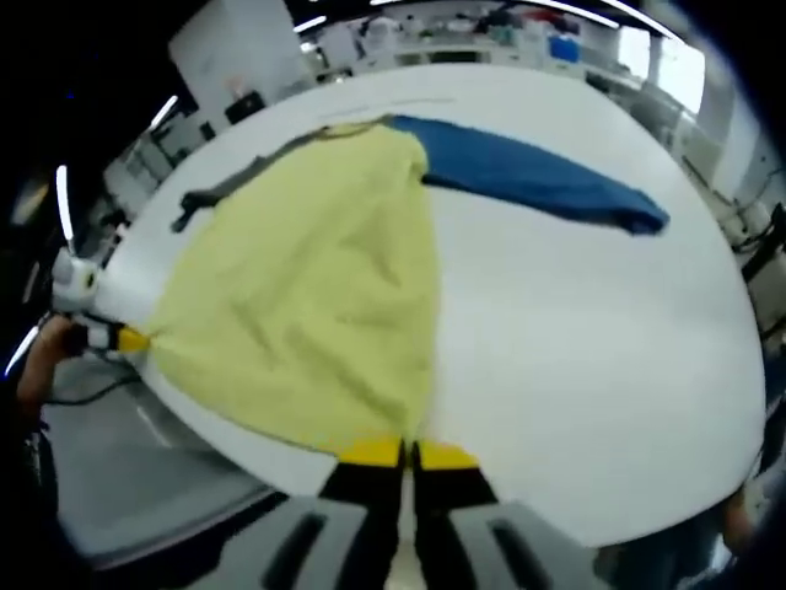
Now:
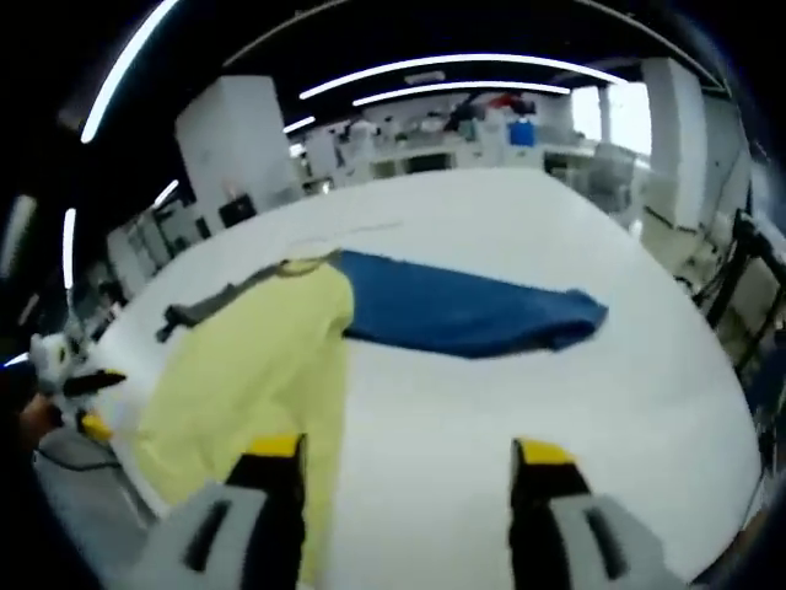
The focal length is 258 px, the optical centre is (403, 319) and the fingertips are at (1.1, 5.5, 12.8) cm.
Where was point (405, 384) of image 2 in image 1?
[502, 229]
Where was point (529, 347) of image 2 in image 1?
[611, 223]
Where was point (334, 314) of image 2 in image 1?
[412, 159]
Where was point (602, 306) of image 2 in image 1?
[665, 213]
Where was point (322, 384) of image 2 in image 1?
[408, 223]
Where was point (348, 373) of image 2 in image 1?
[433, 215]
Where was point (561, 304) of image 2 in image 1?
[633, 196]
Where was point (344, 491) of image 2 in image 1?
[447, 340]
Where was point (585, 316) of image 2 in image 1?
[654, 213]
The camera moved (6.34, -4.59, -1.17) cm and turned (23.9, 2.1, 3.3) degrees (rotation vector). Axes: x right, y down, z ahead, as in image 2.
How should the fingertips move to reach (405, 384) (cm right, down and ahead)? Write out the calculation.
Same point in image 1: (502, 229)
Lens distortion: too large to triangulate
Estimated depth ≈ 20.3 cm
Right of the camera = (x - centre x) · depth / focal length = (405 - 403) · 20.3 / 258 = 0.2 cm
Down from the camera = (y - centre y) · depth / focal length = (384 - 319) · 20.3 / 258 = 5.1 cm
From the fingertips = (right, down, depth) - fingertips = (0.2, 5.1, 20.3) - (1.1, 5.5, 12.8) = (-0.9, -0.4, 7.5) cm
Would the fingertips close on that exact spot? no
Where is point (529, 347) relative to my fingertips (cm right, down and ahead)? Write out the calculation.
Same point in image 1: (611, 223)
Lens distortion: too large to triangulate
Estimated depth ≈ 20.2 cm
Right of the camera ≈ 10.9 cm
Down from the camera ≈ 2.4 cm
From the fingertips = (right, down, depth) - fingertips = (10.9, 2.4, 20.2) - (1.1, 5.5, 12.8) = (9.8, -3.1, 7.4) cm
Would the fingertips close on that exact spot? no
